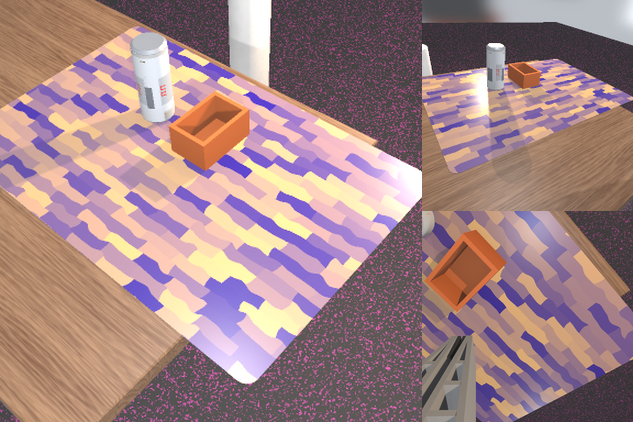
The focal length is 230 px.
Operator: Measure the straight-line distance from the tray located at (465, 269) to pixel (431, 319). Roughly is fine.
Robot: 13 cm
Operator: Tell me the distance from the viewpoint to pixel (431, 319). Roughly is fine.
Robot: 43 cm
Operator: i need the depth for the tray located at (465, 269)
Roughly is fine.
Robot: 37 cm
